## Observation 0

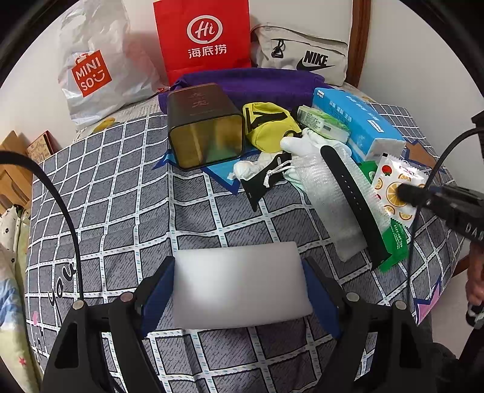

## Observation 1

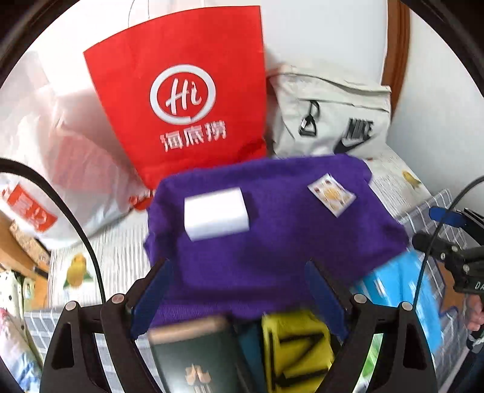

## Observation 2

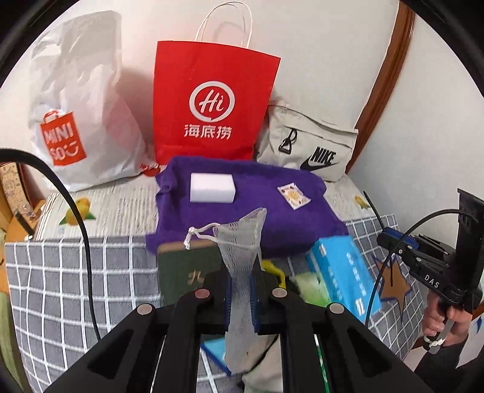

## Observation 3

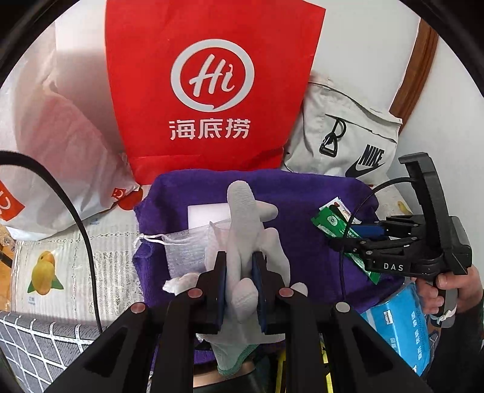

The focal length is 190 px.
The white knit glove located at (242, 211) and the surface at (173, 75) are 15.2 cm apart.
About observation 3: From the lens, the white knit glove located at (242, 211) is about 11.3 cm away.
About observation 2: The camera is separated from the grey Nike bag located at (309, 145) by 41.7 cm.
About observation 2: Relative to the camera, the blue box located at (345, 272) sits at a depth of 24.3 cm.
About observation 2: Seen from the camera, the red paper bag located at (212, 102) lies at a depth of 30.5 cm.
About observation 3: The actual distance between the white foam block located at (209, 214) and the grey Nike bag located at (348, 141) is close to 24.9 cm.
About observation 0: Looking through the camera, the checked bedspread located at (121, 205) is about 17.9 cm away.
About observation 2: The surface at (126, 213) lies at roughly 28.7 cm from the camera.
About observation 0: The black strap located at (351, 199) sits 15.4 cm from the camera.
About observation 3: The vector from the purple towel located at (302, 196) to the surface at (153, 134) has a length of 22.9 cm.
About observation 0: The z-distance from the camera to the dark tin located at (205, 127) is 17.2 cm.
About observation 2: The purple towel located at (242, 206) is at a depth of 35.8 cm.
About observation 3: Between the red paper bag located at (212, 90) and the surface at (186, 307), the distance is 19.2 cm.
